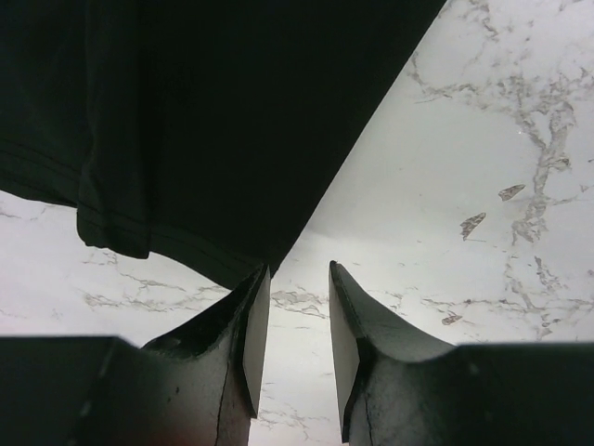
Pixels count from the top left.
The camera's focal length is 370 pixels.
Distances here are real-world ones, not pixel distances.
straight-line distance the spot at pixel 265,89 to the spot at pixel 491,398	0.118 m
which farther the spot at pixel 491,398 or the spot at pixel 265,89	The spot at pixel 265,89
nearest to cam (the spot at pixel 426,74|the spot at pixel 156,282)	The spot at pixel 426,74
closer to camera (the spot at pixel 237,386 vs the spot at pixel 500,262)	The spot at pixel 237,386
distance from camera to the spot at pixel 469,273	0.168 m
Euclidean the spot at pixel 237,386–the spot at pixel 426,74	0.108 m
